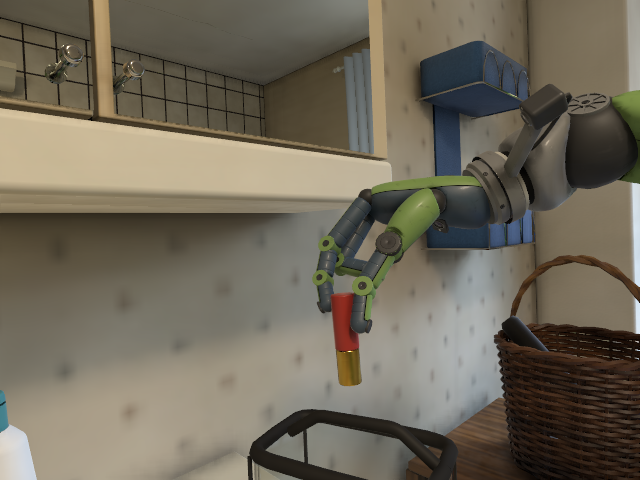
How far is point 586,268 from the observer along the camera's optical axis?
131.3 centimetres

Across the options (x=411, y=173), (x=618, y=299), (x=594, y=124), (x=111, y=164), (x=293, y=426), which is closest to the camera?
(x=111, y=164)

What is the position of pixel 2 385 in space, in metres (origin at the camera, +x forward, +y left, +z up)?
(0.422, 0.317, -0.145)

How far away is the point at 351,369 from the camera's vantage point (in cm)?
33.4

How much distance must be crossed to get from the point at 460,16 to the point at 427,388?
0.931 metres

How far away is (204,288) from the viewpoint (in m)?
0.578

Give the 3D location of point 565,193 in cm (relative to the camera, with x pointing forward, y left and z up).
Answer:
(36.1, -20.9, 4.0)

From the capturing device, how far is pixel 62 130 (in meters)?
0.286

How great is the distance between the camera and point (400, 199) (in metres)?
0.364

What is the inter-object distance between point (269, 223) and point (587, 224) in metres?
1.112

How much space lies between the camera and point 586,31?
4.217 feet

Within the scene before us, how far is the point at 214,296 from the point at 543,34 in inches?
54.60

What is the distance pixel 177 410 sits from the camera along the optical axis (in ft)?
1.799

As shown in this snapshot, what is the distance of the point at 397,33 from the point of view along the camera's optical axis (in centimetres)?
90.0

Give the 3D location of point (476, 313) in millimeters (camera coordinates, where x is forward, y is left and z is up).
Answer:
(1131, -418, -196)

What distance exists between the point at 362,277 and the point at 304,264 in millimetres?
372

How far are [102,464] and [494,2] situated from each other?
143.2 cm

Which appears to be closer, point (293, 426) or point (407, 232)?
point (407, 232)

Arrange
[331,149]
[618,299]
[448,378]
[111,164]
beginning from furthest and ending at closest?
[618,299] > [448,378] > [331,149] > [111,164]

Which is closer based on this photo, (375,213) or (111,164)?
(111,164)

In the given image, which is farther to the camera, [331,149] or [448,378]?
[448,378]

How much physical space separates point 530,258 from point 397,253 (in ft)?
4.060

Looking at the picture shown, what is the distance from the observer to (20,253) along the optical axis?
1.425ft
